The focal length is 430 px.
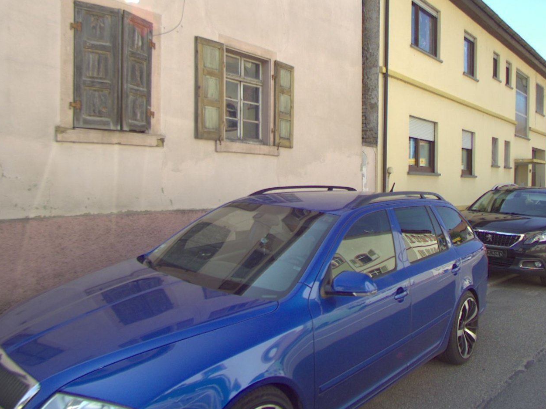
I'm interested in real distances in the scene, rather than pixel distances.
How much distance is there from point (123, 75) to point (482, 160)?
41.8 feet

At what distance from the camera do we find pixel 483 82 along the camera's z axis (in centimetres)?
1416

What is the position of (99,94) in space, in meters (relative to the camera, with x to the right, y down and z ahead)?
(-2.00, -1.23, 4.94)

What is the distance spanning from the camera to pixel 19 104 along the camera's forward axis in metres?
4.44

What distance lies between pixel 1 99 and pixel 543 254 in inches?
286

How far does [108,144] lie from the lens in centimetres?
514

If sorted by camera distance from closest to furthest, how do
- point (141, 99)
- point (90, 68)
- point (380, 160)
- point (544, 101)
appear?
1. point (90, 68)
2. point (141, 99)
3. point (380, 160)
4. point (544, 101)

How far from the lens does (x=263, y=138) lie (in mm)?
7192

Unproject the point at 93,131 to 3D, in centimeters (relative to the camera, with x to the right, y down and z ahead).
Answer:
(-206, -80, 493)

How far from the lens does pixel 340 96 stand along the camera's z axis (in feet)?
27.9

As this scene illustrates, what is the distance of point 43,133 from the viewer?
4.61 m

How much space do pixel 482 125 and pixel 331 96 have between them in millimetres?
8394

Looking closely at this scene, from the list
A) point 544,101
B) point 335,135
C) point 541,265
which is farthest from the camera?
point 544,101

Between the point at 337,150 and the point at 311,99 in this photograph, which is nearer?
the point at 311,99

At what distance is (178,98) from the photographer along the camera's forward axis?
5.81 meters

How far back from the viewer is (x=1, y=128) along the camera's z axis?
434 centimetres

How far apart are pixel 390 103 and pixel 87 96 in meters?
7.00

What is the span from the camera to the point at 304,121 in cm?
773

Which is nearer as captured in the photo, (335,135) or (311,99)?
(311,99)

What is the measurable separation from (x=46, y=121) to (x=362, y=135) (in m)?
6.26

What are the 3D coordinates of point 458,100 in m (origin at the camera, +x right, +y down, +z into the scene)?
(5.51, -2.98, 12.73)

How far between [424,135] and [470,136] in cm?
340

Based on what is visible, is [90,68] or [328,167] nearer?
[90,68]
